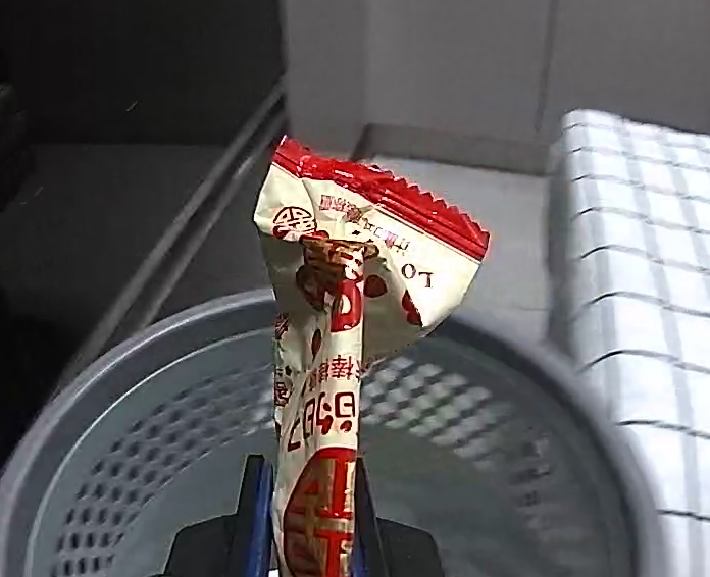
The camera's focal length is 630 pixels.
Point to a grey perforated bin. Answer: (121, 432)
